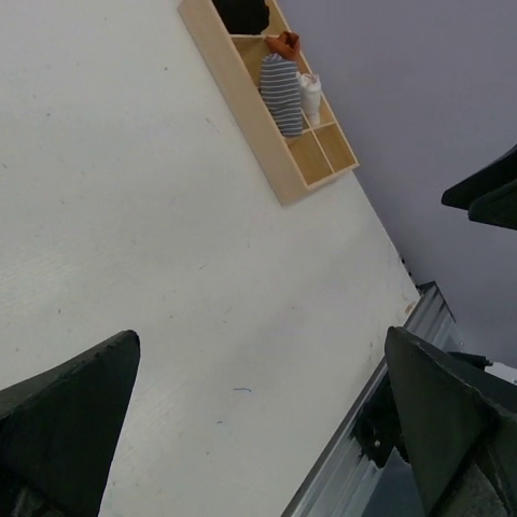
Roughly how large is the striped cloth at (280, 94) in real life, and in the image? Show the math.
True size ~ 10.7 cm
Edges: (277, 53), (283, 136)
Apparent size = sqrt((283 - 277)**2 + (136 - 53)**2) = 83 px
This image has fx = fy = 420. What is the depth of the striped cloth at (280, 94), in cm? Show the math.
Depth = focal length * true size / apparent size = 420 * 10.7 / 83 = 54.1 cm
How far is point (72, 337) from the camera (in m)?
0.362
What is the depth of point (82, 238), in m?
0.394
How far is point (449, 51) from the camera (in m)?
0.647
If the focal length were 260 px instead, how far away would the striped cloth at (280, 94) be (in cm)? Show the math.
Depth = focal length * true size / apparent size = 260 * 10.7 / 83 = 33.5 cm
